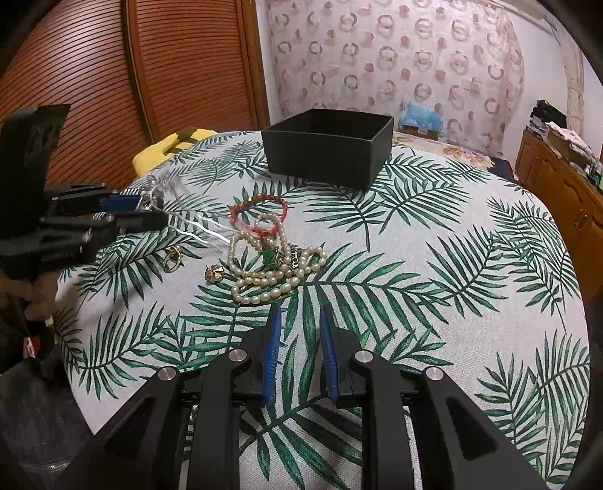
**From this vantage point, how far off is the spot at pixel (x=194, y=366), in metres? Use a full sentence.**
The camera is separated from the spot at pixel (x=194, y=366) by 0.119 metres.

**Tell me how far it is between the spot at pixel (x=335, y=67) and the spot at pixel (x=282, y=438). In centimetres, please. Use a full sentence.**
distance from the spot at pixel (x=335, y=67) to the spot at pixel (x=282, y=438) is roughly 230.3 centimetres

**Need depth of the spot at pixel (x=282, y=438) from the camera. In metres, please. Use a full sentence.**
The distance from the camera to the spot at pixel (x=282, y=438) is 0.089 metres.

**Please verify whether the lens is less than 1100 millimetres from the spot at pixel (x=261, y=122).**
No.

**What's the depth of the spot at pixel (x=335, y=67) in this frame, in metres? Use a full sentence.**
The spot at pixel (x=335, y=67) has a depth from the camera of 1.552 metres.

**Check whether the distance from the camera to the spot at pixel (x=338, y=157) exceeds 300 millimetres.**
No.

